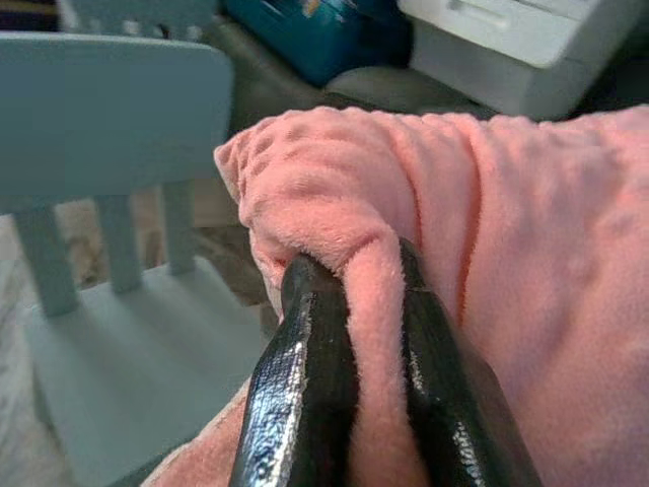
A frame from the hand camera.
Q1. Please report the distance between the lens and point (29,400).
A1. 74.9 centimetres

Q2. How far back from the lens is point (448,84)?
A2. 89.4 centimetres

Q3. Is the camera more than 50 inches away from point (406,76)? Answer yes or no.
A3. No

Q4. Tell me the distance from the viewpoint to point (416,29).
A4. 89.8 centimetres

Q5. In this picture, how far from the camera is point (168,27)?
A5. 102.8 centimetres

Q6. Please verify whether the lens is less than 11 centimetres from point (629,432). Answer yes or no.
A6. Yes

